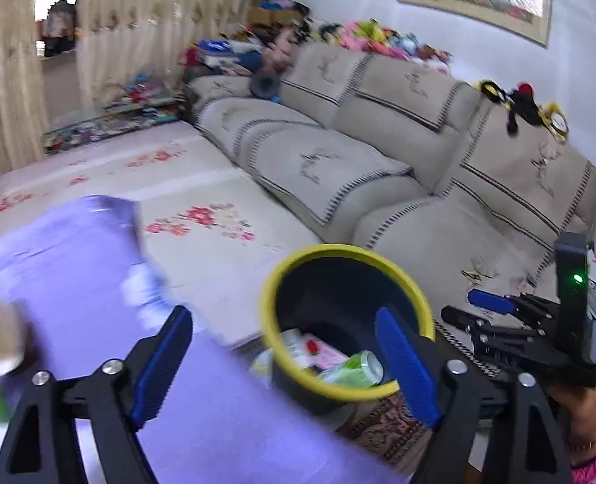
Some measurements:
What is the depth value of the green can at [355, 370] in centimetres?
38.2cm.

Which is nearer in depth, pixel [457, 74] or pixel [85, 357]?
Pixel [85, 357].

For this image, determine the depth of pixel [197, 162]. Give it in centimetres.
153.2cm.

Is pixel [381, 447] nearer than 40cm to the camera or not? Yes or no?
No.

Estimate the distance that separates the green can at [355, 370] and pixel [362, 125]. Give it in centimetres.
138.3cm.

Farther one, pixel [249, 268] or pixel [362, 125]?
Pixel [362, 125].

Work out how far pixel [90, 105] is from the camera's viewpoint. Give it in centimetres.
178.8cm.

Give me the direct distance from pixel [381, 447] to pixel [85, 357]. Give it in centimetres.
94.5cm.

